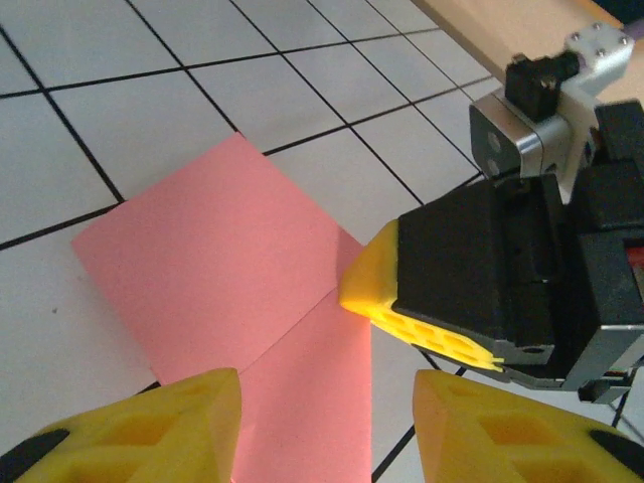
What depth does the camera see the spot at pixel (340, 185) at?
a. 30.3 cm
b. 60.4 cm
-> a.
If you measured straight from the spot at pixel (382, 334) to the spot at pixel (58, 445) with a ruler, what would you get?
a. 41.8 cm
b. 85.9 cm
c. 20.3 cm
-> c.
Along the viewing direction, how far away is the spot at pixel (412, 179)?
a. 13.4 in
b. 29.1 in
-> a.
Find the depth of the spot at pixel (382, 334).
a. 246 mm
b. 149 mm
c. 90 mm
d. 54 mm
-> a.
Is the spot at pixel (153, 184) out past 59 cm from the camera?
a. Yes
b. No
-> b.
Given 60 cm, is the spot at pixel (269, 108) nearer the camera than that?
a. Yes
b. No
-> a.
